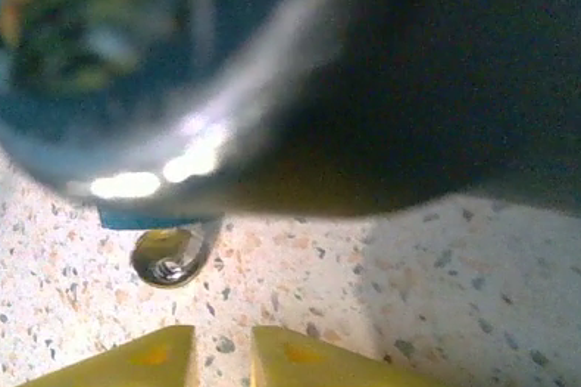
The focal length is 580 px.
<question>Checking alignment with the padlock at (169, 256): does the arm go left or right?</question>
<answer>Left</answer>
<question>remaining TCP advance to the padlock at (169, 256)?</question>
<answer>3.1 cm</answer>
